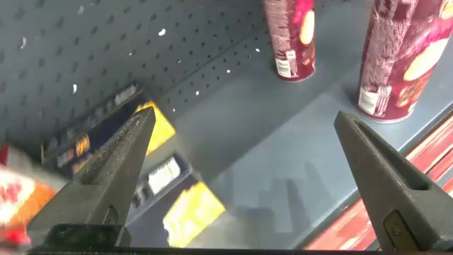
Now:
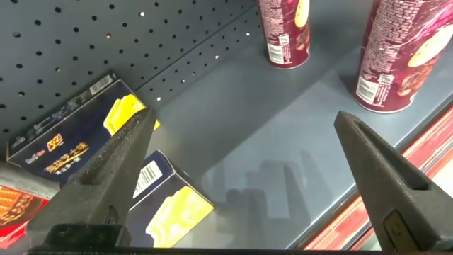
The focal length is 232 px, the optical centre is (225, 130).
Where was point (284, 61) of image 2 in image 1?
[291, 75]
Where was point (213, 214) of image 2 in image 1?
[224, 215]
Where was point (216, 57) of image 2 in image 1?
[228, 71]
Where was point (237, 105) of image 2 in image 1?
[247, 115]
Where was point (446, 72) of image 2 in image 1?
[445, 85]
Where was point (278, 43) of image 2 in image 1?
[285, 58]
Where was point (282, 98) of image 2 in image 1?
[289, 109]
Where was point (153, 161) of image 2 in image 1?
[172, 160]
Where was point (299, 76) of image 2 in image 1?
[305, 89]
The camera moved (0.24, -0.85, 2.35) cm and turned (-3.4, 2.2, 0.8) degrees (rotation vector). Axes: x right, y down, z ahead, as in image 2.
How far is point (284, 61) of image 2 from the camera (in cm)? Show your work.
Match in image 1: (291, 75)
Lens distortion: small
Without the rotation = (291, 75) rotated by (3.4, -2.2, -0.8) degrees = (282, 60)
Disparity in x = 282 - 284 = -2 px, too small to triangulate
Depth by eye ≈ 34.1 cm
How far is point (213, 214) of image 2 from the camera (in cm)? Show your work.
Match in image 1: (224, 215)
Lens distortion: small
Without the rotation = (224, 215) rotated by (3.4, -2.2, -0.8) degrees = (216, 200)
Disparity in y = 200 - 214 = -14 px
Pixels from centre = 200 - 130 = 70 px
Depth = (focal length · move down - pixels from centre · move ahead) / disparity = (232 · (-0.85) - 70 · 2.35) / (-14) = (-197.2 - 164.5) / (-14) = -361.7 / (-14) = 25.8 cm
